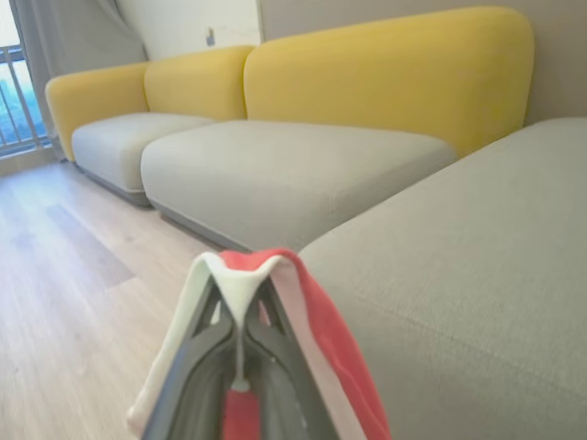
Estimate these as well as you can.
1. What's the depth of the spot at pixel (438, 77) in this frame (cm)? Number only.
121
2. What is the true 3D distance from the spot at pixel (438, 77) to the spot at pixel (558, 230) (cm)? Number only.
78
3. Nearer to camera: the spot at pixel (533, 359), or the spot at pixel (86, 68)?
spot at pixel (533, 359)
4. Which one is more in the foreground, the spot at pixel (14, 212) or the spot at pixel (479, 146)?
spot at pixel (479, 146)
5. Taking 90cm as the threshold, is the spot at pixel (558, 230) beyond it from the camera?
no
6. Distance of the spot at pixel (19, 201) from the lens (cm)? Number only.
227
